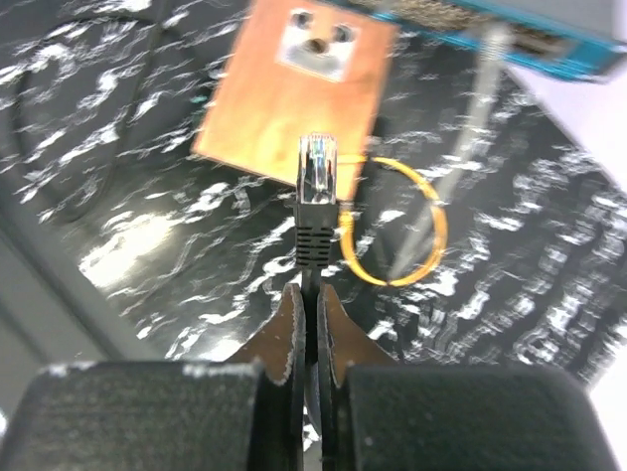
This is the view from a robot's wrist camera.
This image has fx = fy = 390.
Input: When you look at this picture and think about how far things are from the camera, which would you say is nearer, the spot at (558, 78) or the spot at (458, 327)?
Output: the spot at (558, 78)
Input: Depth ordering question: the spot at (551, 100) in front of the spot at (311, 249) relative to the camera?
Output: no
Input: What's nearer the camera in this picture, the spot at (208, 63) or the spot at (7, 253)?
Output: the spot at (7, 253)
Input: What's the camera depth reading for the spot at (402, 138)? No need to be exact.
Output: roughly 0.60 m
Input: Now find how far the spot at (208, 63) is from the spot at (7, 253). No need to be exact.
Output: roughly 0.37 m
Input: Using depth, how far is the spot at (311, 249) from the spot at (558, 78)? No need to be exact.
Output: roughly 0.30 m
